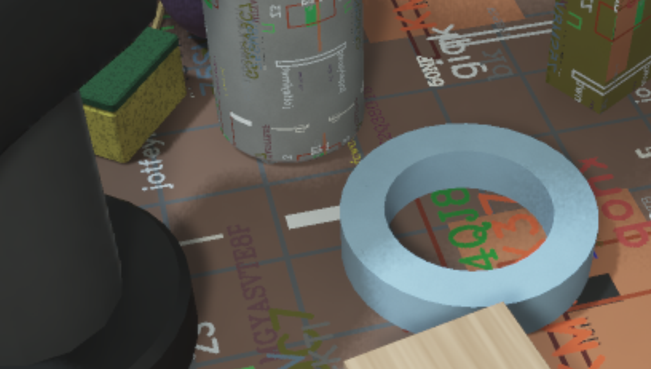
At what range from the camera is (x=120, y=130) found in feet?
1.835

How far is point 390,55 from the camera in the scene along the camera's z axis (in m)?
0.632

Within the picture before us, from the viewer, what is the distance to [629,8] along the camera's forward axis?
55.1cm

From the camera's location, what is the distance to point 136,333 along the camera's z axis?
0.452 m

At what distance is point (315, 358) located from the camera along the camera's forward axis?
483 millimetres

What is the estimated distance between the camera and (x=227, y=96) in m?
0.554

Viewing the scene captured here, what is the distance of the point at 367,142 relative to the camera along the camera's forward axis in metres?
0.580

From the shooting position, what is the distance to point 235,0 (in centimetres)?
50.7
